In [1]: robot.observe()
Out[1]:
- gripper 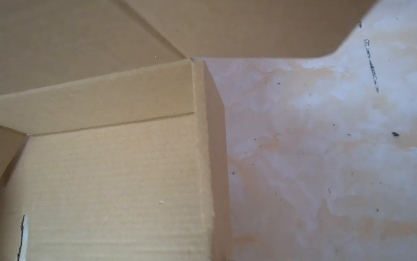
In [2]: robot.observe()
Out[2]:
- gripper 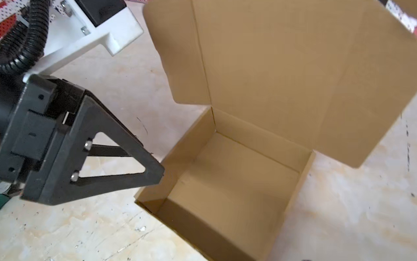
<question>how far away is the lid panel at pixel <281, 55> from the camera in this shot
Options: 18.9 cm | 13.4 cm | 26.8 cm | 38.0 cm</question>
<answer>18.9 cm</answer>
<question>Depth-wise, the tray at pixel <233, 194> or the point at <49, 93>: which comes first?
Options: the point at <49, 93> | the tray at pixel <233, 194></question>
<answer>the point at <49, 93></answer>
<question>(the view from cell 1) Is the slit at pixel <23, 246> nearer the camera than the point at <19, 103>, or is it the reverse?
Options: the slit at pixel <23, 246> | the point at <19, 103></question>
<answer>the point at <19, 103></answer>
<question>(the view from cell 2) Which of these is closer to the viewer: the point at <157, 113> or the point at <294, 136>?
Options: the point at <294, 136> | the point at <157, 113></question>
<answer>the point at <294, 136></answer>
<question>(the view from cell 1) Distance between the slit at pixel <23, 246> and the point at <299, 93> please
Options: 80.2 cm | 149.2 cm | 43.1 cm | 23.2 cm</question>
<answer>23.2 cm</answer>
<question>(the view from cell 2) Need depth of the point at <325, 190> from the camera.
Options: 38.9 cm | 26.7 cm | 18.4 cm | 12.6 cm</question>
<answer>26.7 cm</answer>
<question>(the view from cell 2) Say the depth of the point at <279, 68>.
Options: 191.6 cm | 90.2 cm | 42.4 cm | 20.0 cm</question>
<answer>20.0 cm</answer>
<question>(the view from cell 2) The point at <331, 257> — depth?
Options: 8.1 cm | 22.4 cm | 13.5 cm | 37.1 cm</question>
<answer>22.4 cm</answer>
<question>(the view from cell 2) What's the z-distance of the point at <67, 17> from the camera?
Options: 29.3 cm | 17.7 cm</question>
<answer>17.7 cm</answer>
